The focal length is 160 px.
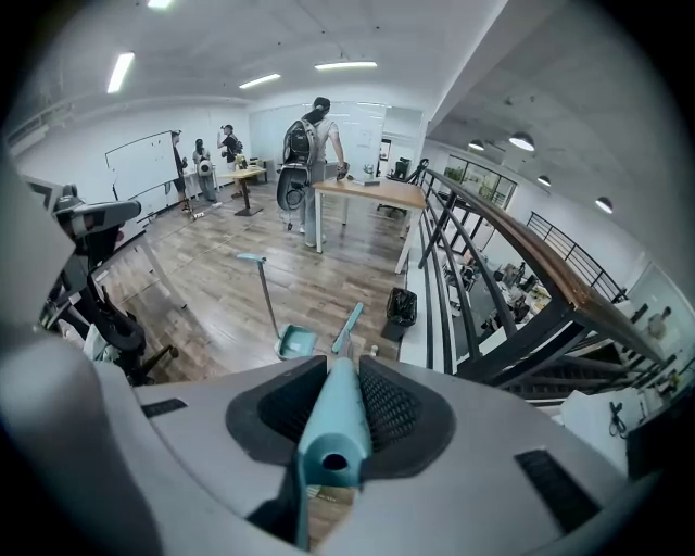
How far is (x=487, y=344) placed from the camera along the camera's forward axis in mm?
2359

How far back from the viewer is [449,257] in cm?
95.9

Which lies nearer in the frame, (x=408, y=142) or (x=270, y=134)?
(x=270, y=134)

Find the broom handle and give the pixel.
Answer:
(331,418)

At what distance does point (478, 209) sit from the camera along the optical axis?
2.162 feet

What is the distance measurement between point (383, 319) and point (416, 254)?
1.013 m

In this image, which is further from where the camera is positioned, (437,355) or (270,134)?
(270,134)

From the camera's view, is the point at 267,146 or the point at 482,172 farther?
the point at 482,172

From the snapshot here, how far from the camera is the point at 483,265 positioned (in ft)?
1.899

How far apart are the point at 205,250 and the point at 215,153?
417.8cm

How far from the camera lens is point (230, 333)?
3.379 ft

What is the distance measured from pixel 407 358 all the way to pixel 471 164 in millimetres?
7414

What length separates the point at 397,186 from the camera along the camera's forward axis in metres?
1.626

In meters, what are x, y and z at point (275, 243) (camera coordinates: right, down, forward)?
(-0.880, -0.404, 1.926)

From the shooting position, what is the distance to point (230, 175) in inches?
79.98

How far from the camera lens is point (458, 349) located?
8.136 ft

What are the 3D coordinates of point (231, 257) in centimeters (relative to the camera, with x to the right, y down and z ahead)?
(-131.0, -21.1, 165.6)

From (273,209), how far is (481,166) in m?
7.147
